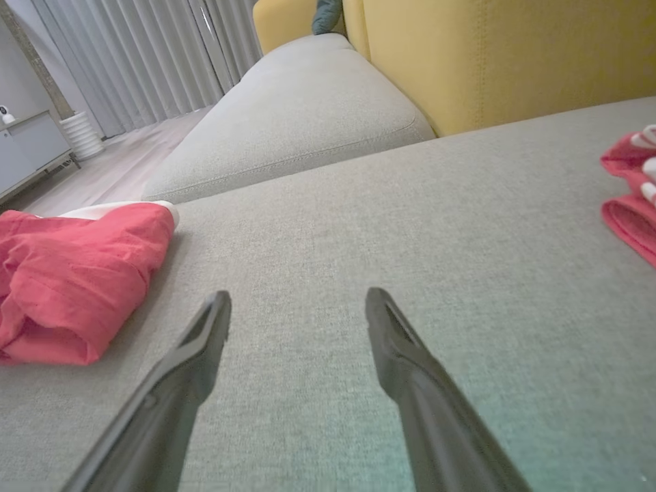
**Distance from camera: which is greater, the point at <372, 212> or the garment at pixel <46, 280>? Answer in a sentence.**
The point at <372, 212> is farther.

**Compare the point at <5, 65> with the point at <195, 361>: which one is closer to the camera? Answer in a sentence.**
The point at <195, 361> is nearer the lens.

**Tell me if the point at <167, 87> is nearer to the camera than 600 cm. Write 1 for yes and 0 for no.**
1

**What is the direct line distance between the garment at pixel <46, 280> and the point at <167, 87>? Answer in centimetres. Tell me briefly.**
Around 391.5 cm, point to point.

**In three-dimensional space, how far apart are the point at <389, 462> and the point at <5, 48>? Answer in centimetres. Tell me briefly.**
About 386.4 cm, straight-line.

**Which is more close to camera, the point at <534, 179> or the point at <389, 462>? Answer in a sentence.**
The nearer one is the point at <389, 462>.

